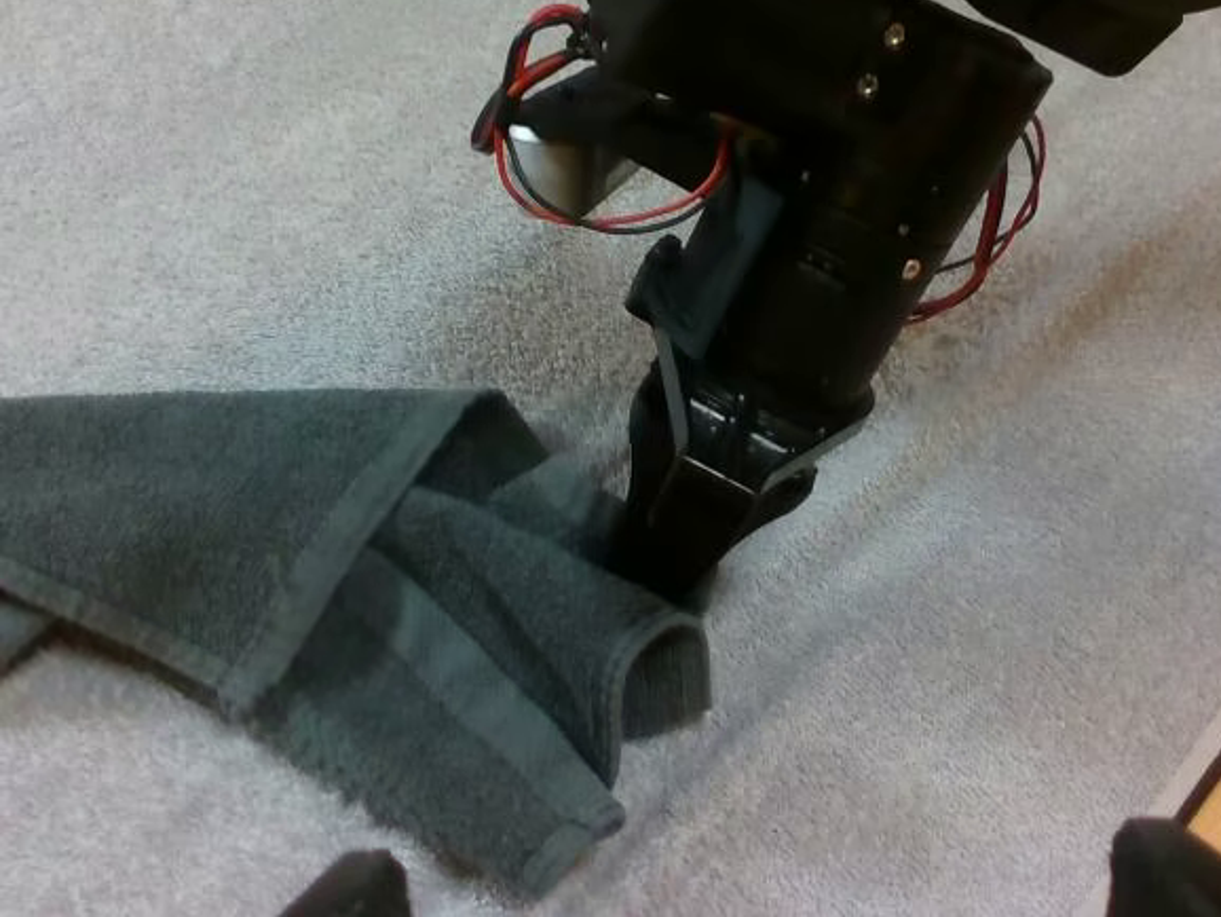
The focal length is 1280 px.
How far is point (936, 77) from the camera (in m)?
0.249
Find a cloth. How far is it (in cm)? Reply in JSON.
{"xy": [438, 658], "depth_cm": 34.0}
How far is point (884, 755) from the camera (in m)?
0.368
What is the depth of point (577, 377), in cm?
40.4
